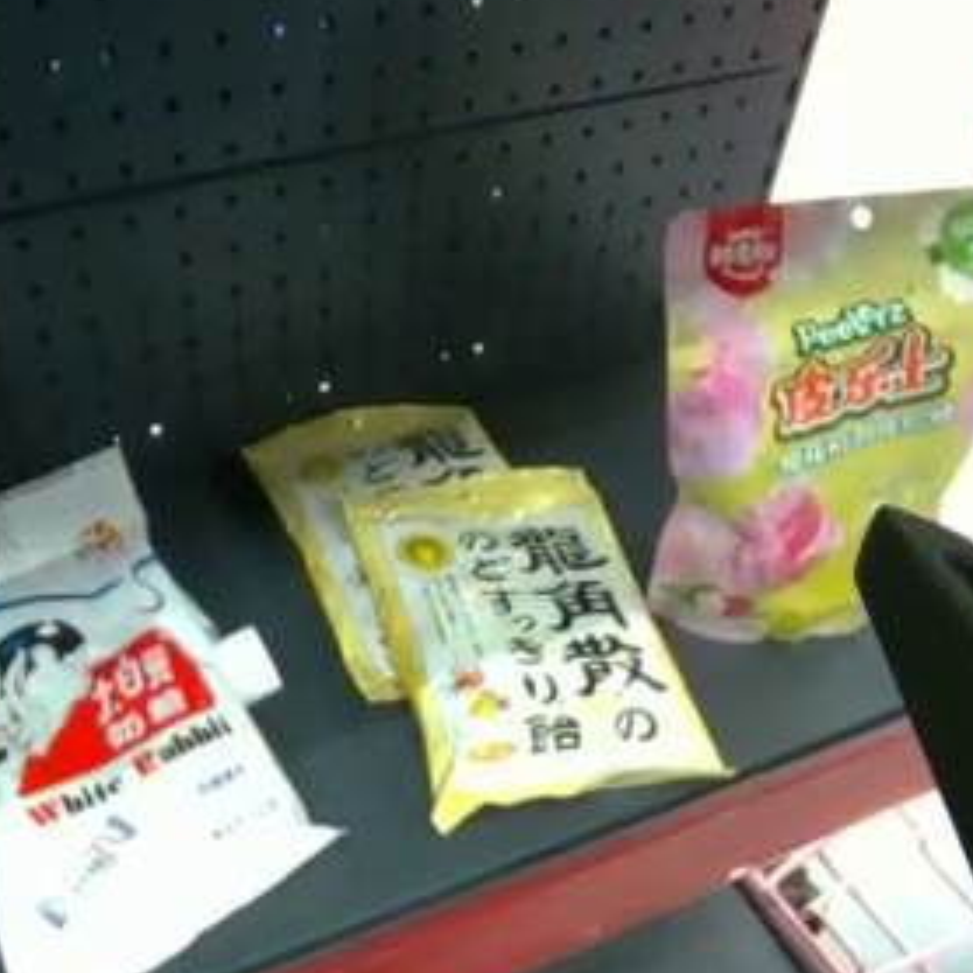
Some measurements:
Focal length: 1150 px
Query: Test: the snack bags width greater than 20 centimeters?
Result: No.
Query: What distance separates the snack bags from the camera?
Result: About 52 centimeters.
